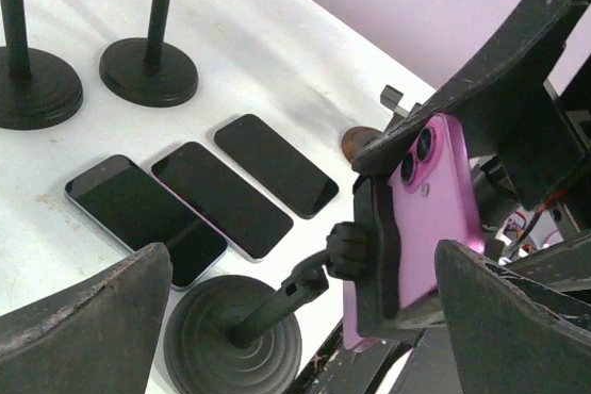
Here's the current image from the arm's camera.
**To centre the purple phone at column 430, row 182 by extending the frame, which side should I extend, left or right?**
right

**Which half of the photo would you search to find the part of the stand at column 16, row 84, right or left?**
left

